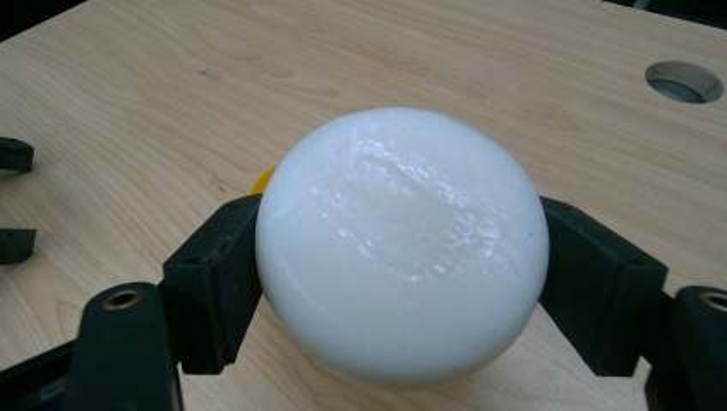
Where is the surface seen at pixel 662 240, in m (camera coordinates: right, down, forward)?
(0.165, 0.020, 0.204)

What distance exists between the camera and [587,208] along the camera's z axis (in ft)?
0.72

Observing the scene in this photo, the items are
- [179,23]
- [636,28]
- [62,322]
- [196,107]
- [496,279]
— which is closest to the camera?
[496,279]

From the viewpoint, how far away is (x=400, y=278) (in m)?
0.07

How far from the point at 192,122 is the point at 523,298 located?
0.28 metres

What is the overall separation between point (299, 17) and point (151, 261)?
26.5 cm

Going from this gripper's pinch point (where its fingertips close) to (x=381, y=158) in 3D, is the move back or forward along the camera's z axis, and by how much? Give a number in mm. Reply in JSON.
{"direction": "back", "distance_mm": 30}

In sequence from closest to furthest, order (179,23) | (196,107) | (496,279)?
(496,279) → (196,107) → (179,23)

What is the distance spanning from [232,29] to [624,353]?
0.39 meters

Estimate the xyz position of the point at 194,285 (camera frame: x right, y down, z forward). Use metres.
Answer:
(-0.030, 0.014, 0.067)

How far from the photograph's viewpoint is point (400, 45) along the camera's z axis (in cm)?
32.3

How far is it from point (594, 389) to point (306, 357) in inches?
5.21

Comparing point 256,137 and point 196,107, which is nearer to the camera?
point 256,137

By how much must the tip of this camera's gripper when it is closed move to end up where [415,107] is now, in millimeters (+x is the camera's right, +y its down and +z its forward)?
(31, -80, 166)

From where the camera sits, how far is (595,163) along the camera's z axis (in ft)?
0.78

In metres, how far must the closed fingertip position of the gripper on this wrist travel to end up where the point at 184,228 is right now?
0.17

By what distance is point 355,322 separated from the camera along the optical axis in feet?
0.23

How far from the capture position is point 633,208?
217 mm

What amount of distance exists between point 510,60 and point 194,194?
262 millimetres

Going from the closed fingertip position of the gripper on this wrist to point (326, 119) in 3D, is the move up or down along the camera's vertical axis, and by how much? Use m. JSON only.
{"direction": "up", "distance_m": 0.071}

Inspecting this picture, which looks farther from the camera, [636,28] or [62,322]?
[636,28]

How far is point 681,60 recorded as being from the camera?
28.8 centimetres

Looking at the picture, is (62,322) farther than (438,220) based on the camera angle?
Yes

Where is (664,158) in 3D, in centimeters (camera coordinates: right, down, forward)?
(19.3, -3.0, 23.6)

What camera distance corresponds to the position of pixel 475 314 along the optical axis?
2.83 inches

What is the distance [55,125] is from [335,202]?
327 mm

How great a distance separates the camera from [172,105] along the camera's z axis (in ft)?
0.98
